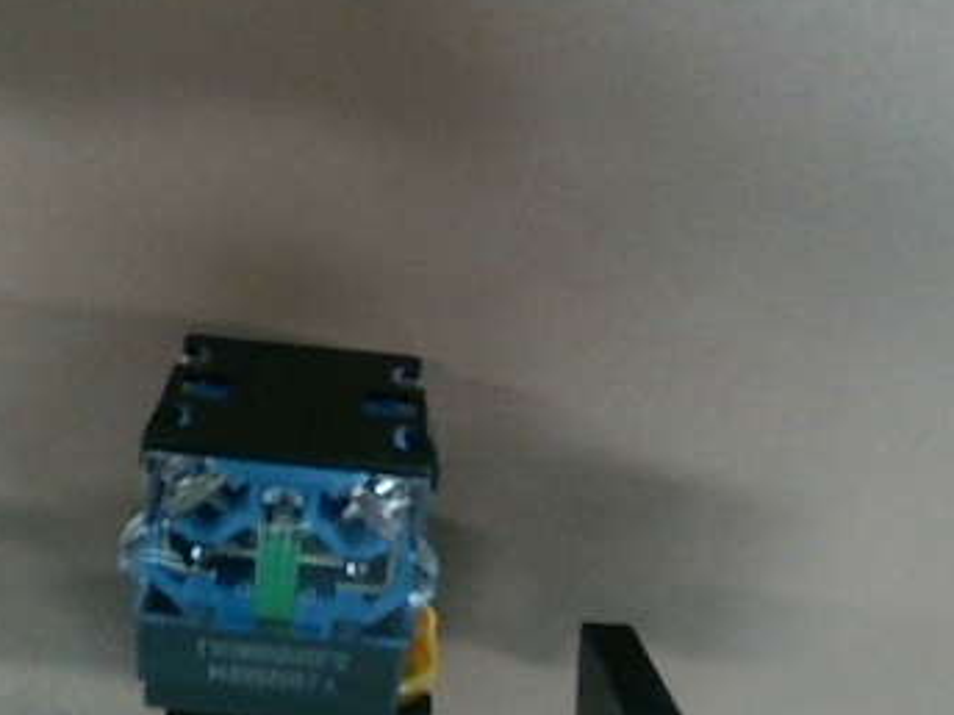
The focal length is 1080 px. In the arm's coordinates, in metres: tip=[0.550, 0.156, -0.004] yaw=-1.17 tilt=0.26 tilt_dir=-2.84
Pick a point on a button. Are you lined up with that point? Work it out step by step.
Button: pixel (278, 611)
Where the gripper would land: (274, 646)
Error right in the picture ≈ 0.004 m
Error up in the picture ≈ 0.030 m
Picture right, in the arm's axes = (cos(yaw), sin(yaw)) = (cos(-1.17), sin(-1.17)) = (0.390, -0.921)
Picture up, in the arm's axes = (-sin(yaw), cos(yaw)) = (0.921, 0.390)
Move = error right × picture right + error up × picture up = 0.004 × (0.390, -0.921) + 0.030 × (0.921, 0.390) = (0.029, 0.008) m
Target = tip + move = (0.550, 0.156) + (0.029, 0.008) = (0.579, 0.164) m
Length of the move = √(0.029² + 0.008²) = 0.030 m
Lined up (within 0.02 m)? 0.030 ≥ 0.02, so no
